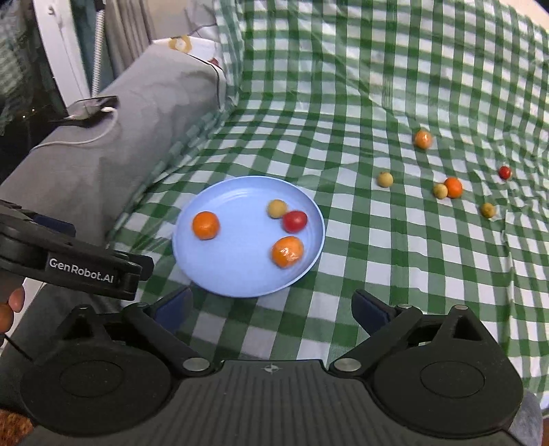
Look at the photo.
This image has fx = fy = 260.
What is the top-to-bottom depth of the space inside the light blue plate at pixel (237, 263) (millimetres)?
20

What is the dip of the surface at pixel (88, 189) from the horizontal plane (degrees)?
73

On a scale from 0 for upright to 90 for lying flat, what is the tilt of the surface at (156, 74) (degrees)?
65

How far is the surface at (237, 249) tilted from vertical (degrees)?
89

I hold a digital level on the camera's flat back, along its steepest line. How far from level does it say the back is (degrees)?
39

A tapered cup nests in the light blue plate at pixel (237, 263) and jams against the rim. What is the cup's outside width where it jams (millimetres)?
189

